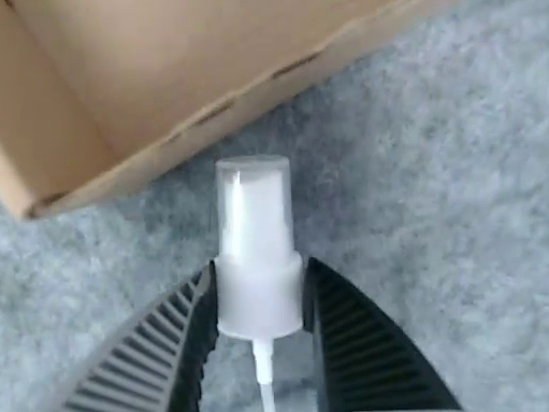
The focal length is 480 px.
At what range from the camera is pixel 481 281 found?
0.477 feet

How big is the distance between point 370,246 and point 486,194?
0.037 meters

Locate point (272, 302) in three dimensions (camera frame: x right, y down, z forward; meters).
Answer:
(-0.001, 0.023, 0.116)

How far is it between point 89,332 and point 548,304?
141mm

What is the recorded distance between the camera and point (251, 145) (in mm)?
143

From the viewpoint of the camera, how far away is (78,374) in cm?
8.4

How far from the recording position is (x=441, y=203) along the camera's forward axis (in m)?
0.144

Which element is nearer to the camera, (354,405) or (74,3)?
(354,405)

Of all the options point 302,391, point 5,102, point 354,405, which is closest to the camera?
point 354,405

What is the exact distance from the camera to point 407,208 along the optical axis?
0.144 metres

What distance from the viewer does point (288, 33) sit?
142 mm

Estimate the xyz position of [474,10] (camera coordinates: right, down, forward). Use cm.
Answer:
(5.5, -5.4, 13.8)

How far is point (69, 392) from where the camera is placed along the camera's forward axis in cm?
8.0

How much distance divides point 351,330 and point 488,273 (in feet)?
0.227

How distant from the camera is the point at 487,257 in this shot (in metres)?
0.145

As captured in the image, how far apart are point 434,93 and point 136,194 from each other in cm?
9.2

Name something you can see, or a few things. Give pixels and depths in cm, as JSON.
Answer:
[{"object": "cardboard box", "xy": [92, 84], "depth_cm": 14.5}]
